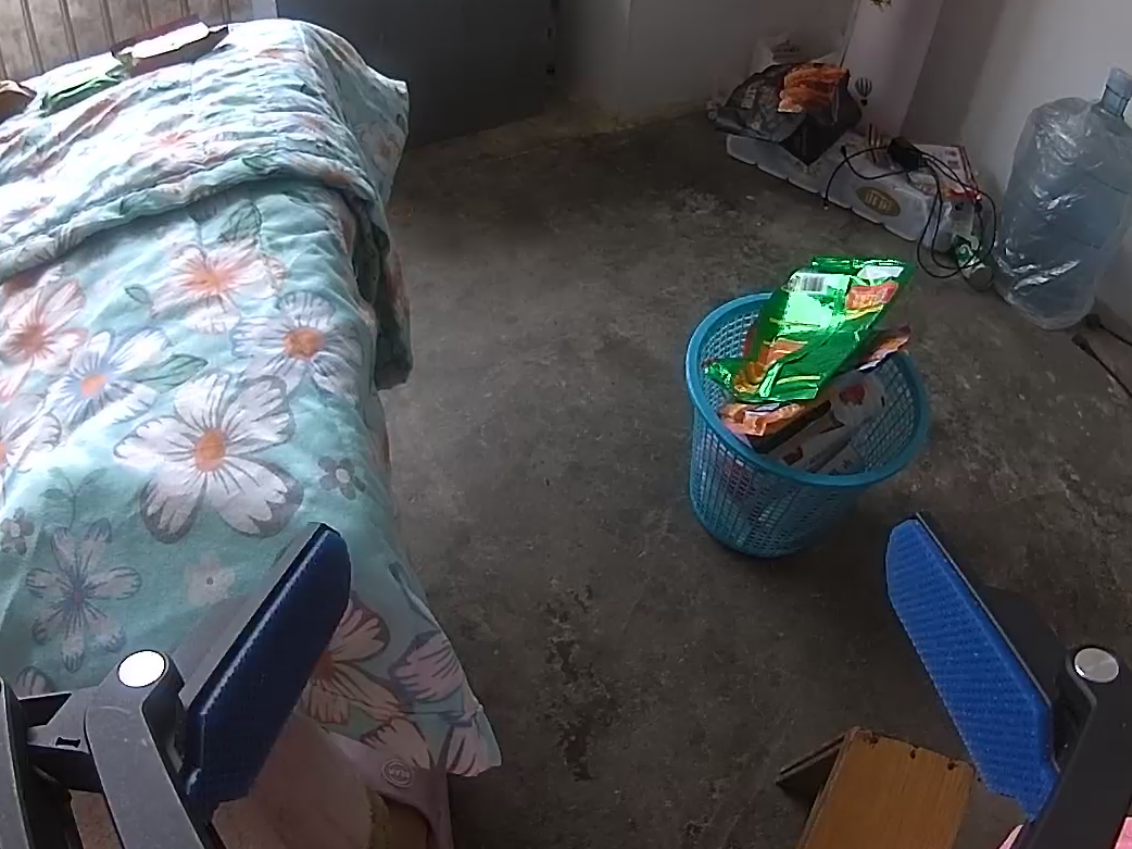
more distant of the bottle located at (1082, 166) / the blue basket located at (756, 506): the bottle
the green chip bag located at (816, 319) span: 180 mm
the green chip bag located at (816, 319) depth from viewpoint: 586 mm
